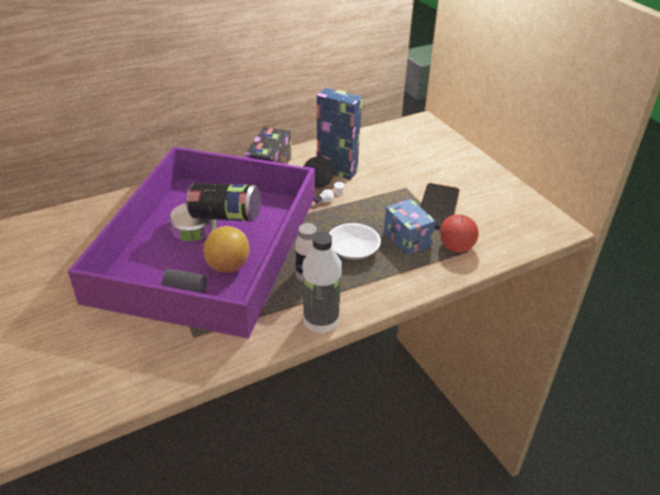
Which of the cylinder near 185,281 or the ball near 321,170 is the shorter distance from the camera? the cylinder
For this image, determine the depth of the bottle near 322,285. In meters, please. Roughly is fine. 1.0 m
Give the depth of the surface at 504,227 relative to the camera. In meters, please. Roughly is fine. 1.3 m
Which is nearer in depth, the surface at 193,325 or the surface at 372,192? the surface at 193,325
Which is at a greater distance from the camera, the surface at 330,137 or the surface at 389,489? the surface at 389,489
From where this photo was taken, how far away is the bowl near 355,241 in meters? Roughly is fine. 1.2 m
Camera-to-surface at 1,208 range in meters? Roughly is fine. 1.4 m
